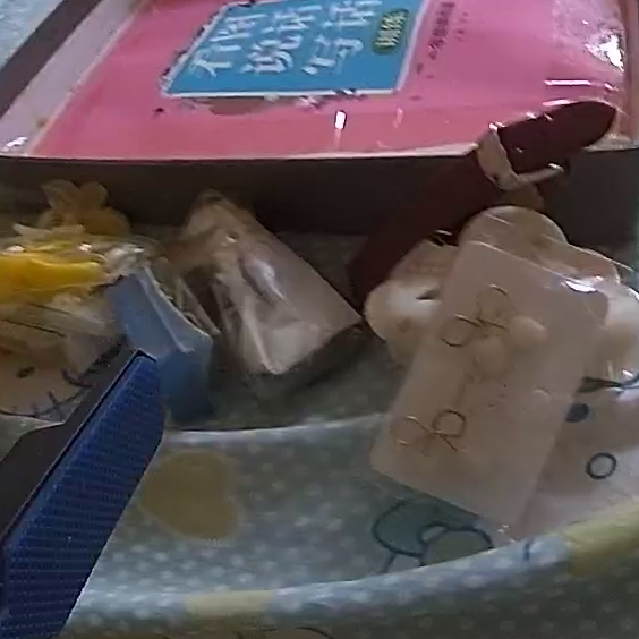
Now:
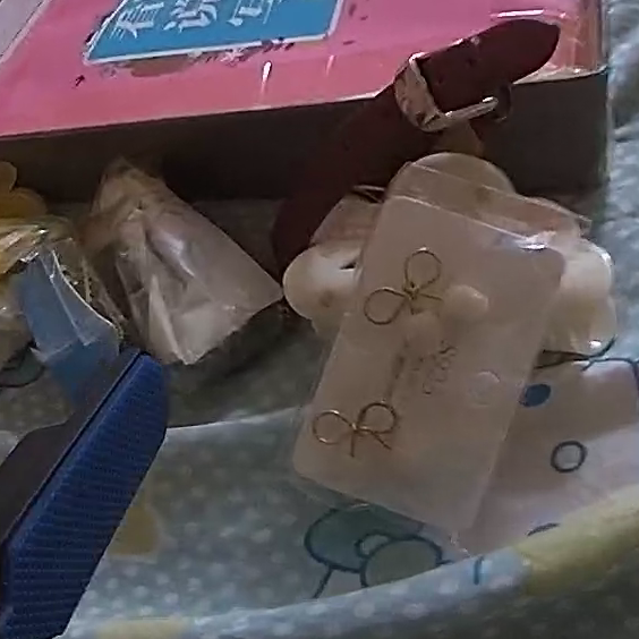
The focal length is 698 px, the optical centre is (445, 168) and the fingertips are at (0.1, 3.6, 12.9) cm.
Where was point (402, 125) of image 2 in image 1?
[483, 183]
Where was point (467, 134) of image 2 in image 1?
[530, 192]
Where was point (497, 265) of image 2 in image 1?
[555, 303]
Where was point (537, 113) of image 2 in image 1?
[589, 177]
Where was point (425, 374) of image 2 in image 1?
[489, 389]
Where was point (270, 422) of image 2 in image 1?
[347, 427]
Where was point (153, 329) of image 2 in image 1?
[245, 342]
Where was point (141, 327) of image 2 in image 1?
[232, 340]
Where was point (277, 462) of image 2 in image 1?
[353, 461]
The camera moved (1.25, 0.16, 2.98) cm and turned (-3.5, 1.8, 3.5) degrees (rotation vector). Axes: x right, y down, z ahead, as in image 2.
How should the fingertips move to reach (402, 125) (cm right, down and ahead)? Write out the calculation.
Same point in image 1: (483, 183)
Lens distortion: small
Corrected for the turn = (483, 183) rotated by (3.5, -1.8, -3.5) degrees = (461, 139)
Parallax in x = 461 - 402 = 59 px
Pixels from centre = 461 - 445 = 16 px
Depth = (focal length · move right - pixels from centre · move ahead) / parallax = (698 · 1.25 - 16 · 2.98) / 59 = (872.5 - 47.68) / 59 = 824.82 / 59 = 14.0 cm
Right of the camera = (x - centre x) · depth / focal length = (402 - 445) · 14.0 / 698 = -0.9 cm
Down from the camera = (y - centre y) · depth / focal length = (125 - 168) · 14.0 / 698 = -0.9 cm
Offset = (right, down, depth) - fingertips = (-0.9, -0.9, 14.0) - (0.1, 3.6, 12.9) = (-1.0, -4.5, 1.1) cm
Between the fingers? no
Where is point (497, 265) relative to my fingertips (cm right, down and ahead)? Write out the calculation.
Same point in image 1: (555, 303)
Lens distortion: small
Corrected for the turn = (555, 303) rotated by (3.5, -1.8, -3.5) degrees = (538, 253)
Parallax in x = 538 - 497 = 41 px
Pixels from centre = 538 - 445 = 93 px
Depth = (focal length · move right - pixels from centre · move ahead) / parallax = (698 · 1.25 - 93 · 2.98) / 41 = (872.5 - 277.14) / 41 = 595.36 / 41 = 14.5 cm
Right of the camera = (x - centre x) · depth / focal length = (497 - 445) · 14.5 / 698 = 1.1 cm
Down from the camera = (y - centre y) · depth / focal length = (265 - 168) · 14.5 / 698 = 2.0 cm
Offset = (right, down, depth) - fingertips = (1.1, 2.0, 14.5) - (0.1, 3.6, 12.9) = (1.0, -1.6, 1.6) cm
Between the fingers? no
